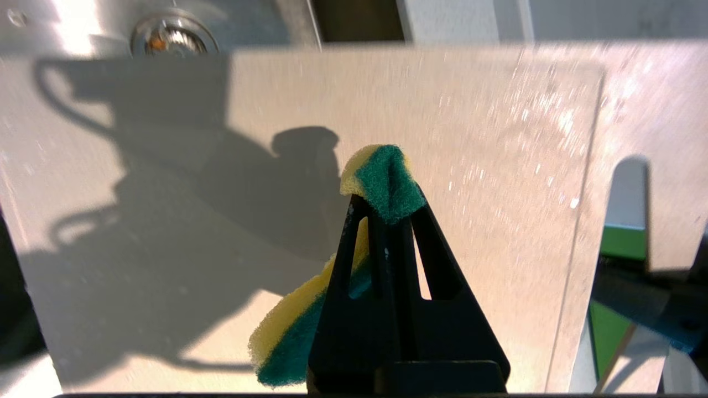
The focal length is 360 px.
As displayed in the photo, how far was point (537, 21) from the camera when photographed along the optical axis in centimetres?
48.8

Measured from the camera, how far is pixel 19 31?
475 millimetres

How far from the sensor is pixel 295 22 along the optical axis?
0.60m

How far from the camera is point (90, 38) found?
1.678ft

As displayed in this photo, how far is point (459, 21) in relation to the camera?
56.6 centimetres

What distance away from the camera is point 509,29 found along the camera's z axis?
52.5 centimetres

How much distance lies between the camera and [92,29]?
1.677 ft

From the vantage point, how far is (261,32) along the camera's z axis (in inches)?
23.76

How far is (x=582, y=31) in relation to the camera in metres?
0.45
